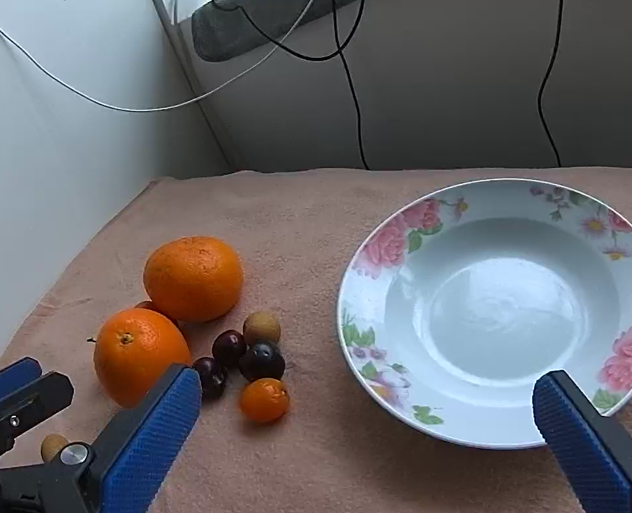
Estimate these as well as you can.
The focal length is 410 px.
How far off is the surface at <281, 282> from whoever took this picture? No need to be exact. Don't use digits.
thirty centimetres

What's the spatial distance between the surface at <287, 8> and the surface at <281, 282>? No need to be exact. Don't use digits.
thirty-four centimetres

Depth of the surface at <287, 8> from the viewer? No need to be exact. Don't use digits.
forty-three centimetres

